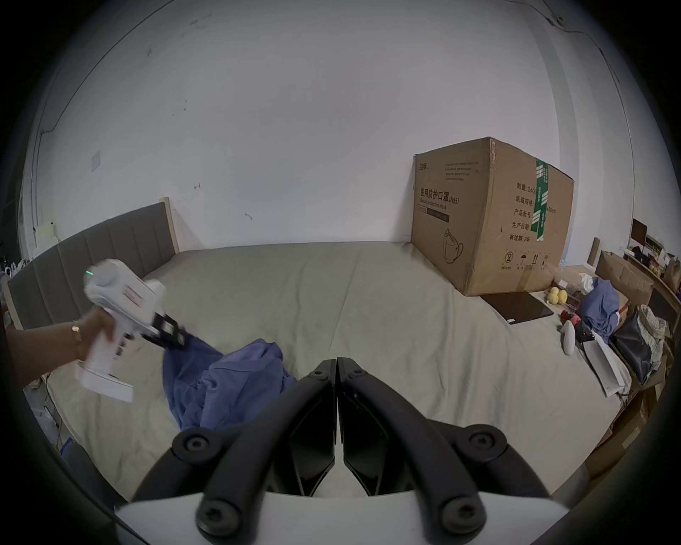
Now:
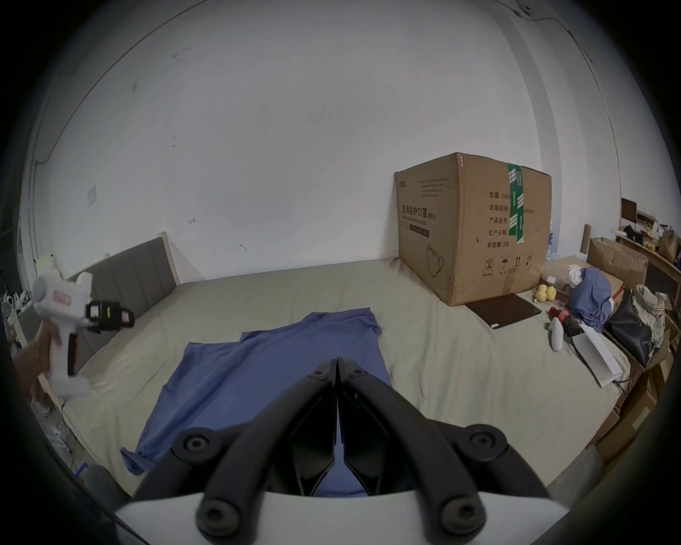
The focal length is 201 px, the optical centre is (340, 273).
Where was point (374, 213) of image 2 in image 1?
[390, 193]
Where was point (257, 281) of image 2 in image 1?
[261, 253]
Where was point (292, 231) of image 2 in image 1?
[302, 203]
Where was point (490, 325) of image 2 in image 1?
[506, 319]
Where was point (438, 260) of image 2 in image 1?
[457, 246]
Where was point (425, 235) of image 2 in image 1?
[444, 219]
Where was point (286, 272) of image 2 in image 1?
[292, 246]
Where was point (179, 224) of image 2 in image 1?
[183, 189]
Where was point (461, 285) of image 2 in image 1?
[480, 275]
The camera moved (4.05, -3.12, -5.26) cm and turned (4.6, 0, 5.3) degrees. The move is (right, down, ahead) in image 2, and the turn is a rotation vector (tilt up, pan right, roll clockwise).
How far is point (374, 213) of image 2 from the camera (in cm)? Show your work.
In image 1: (390, 193)
Lens distortion: small
Without the rotation = (390, 193) rotated by (-4.6, 0, -5.3) degrees = (382, 207)
Parallax in x = 382 - 374 = 8 px, too small to triangulate
Depth by eye ≈ 109.9 cm
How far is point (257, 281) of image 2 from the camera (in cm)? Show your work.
In image 1: (261, 253)
Lens distortion: small
Without the rotation = (261, 253) rotated by (-4.6, 0, -5.3) degrees = (260, 277)
Parallax in y = 277 - 281 = -4 px, too small to triangulate
Depth by eye ≈ 100.8 cm
